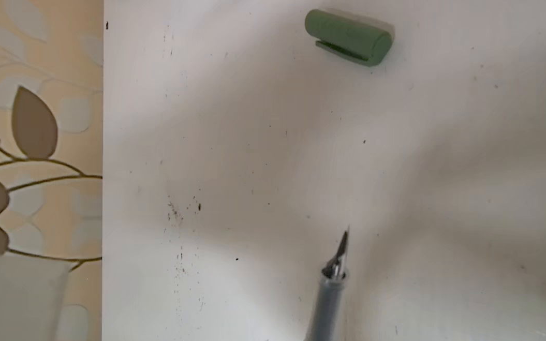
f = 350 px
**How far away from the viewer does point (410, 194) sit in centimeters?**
15 cm

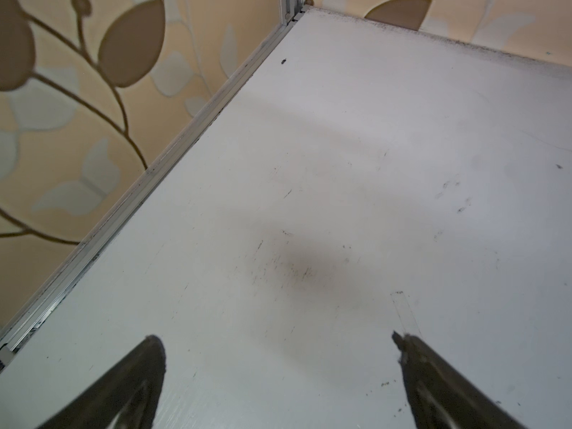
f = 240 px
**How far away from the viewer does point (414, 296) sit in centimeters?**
22 cm

